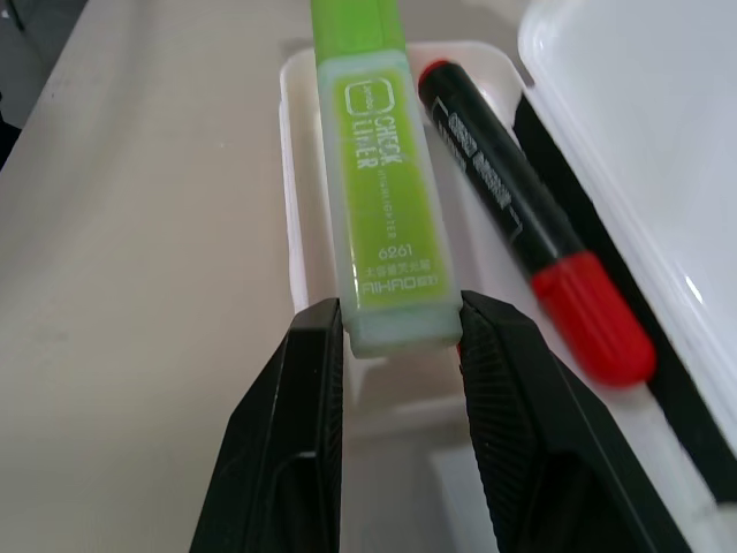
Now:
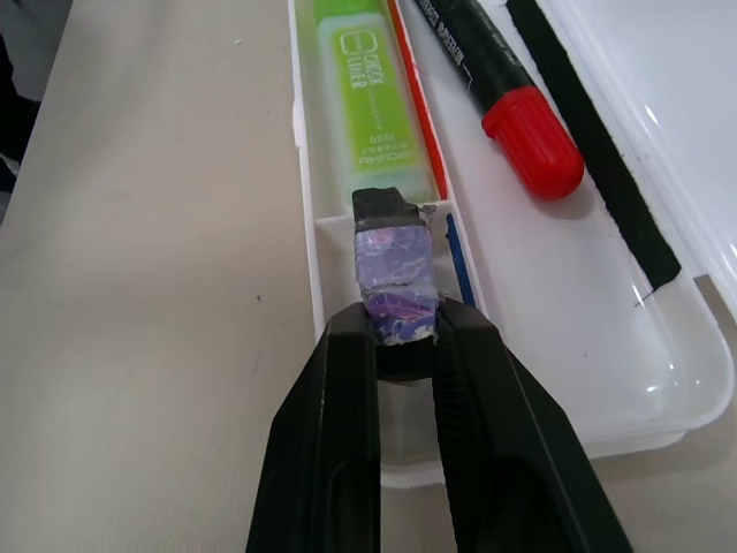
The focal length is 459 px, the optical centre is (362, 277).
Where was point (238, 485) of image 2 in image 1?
out of view
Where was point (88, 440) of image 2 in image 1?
out of view
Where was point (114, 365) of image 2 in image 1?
out of view
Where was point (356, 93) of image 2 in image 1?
moved
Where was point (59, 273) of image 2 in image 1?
out of view
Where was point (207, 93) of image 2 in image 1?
[157, 139]
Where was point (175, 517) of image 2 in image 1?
out of view
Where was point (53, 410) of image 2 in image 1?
out of view
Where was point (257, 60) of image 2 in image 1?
[217, 109]
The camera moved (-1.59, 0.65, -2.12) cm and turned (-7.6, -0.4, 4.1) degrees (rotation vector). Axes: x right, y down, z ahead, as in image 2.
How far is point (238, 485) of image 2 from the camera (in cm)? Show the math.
In image 1: out of view, so can't triangulate
Depth ≈ 11.2 cm
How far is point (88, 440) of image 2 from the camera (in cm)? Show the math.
In image 1: out of view, so can't triangulate
Depth ≈ 11.8 cm
